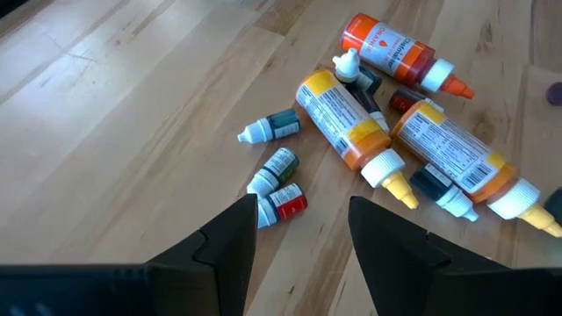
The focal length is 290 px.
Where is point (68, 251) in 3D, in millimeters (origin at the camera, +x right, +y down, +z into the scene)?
(-143, 61, 187)

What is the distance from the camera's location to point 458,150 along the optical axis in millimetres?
189

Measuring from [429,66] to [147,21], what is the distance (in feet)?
0.919

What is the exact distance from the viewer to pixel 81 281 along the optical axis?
0.034 meters

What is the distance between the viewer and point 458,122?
24.0cm

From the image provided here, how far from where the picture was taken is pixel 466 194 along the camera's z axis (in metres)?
0.195

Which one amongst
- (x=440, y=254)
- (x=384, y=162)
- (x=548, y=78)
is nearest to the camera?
(x=440, y=254)

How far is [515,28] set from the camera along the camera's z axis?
0.974ft

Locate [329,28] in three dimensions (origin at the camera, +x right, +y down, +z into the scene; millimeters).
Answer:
(49, -137, 294)

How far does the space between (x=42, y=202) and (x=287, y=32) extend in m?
0.257

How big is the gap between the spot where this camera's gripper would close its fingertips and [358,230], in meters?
0.021

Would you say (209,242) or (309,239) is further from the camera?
(309,239)

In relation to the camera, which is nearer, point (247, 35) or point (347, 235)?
point (347, 235)

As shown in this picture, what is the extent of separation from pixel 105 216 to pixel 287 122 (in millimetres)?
147

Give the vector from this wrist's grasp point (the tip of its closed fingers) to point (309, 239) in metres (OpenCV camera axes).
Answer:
(0.008, 0.034, 0.084)

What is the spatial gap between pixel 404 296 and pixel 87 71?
12.20 inches

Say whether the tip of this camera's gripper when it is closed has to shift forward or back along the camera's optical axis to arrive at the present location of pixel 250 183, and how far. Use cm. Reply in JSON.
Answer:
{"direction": "forward", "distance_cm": 8.8}

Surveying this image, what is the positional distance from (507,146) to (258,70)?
0.727ft

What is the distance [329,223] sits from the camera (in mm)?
199

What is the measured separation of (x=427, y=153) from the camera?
20.0 centimetres

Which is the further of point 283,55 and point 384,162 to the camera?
point 283,55

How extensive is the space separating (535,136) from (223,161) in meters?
0.257

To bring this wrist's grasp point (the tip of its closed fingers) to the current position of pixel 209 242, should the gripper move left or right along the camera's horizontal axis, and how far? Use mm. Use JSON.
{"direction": "left", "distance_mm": 27}

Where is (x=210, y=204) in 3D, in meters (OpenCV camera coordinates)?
(-0.052, 0.032, 0.204)

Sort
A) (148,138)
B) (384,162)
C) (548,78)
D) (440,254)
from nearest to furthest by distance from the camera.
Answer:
(440,254) → (384,162) → (148,138) → (548,78)

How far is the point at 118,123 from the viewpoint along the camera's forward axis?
9.28 inches

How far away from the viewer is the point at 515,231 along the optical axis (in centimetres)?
19.6
